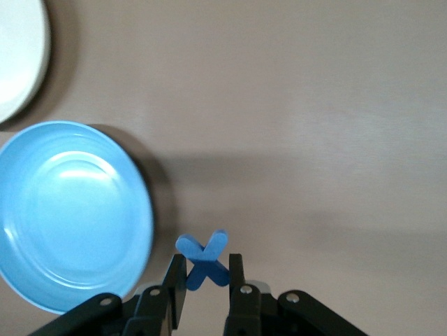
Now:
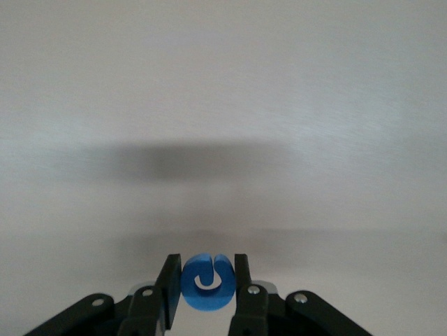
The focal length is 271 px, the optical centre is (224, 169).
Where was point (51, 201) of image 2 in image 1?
[303, 193]
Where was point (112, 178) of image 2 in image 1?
[367, 174]
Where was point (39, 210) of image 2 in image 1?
[290, 201]
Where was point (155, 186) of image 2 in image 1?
[410, 183]
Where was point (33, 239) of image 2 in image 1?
[281, 227]
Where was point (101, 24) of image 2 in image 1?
[368, 36]
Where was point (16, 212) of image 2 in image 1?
[268, 202]
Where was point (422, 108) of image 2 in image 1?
out of view
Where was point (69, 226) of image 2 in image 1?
[319, 217]
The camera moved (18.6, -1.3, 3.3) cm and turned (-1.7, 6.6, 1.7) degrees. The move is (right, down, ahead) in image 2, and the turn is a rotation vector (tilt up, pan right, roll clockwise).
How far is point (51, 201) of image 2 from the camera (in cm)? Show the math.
Match in image 1: (303, 193)
Lens distortion: small
With the camera's turn undone = (303, 193) rotated by (1.7, -6.6, -1.7) degrees = (271, 183)
Disparity in x = 271 − 51 = 220 px
Pixels from centre = 271 − 224 = 47 px
Depth = (focal length × move right − pixels from centre × move ahead) ÷ disparity = (271 × 18.6 − 47 × 3.3) ÷ 220 = (5040.6 − 155.1) ÷ 220 = 4885.5 ÷ 220 = 22.2 cm
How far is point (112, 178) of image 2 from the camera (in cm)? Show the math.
Match in image 1: (367, 174)
Lens distortion: small
With the camera's turn undone = (367, 174) rotated by (1.7, -6.6, -1.7) degrees = (329, 162)
Disparity in x = 329 − 112 = 217 px
Pixels from centre = 329 − 224 = 105 px
Depth = (focal length × move right − pixels from centre × move ahead) ÷ disparity = (271 × 18.6 − 105 × 3.3) ÷ 217 = (5040.6 − 346.5) ÷ 217 = 4694.1 ÷ 217 = 21.6 cm
